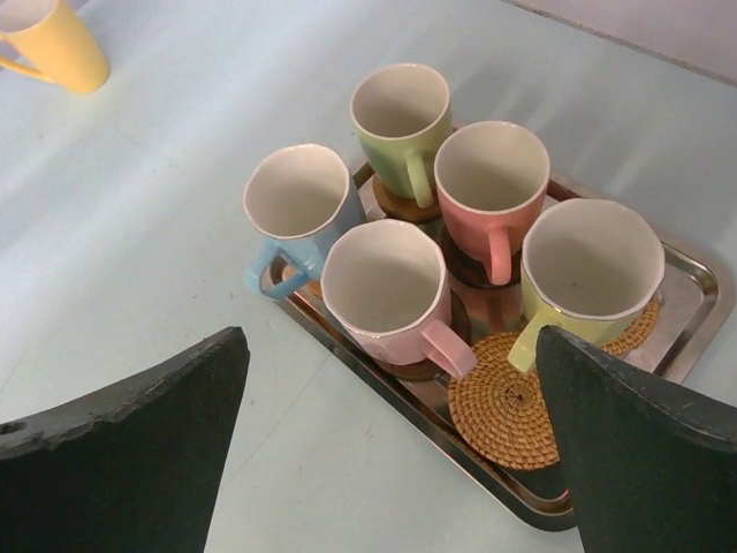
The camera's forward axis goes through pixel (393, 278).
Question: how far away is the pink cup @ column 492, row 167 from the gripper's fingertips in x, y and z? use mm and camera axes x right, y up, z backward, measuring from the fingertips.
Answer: (78, 104, -240)

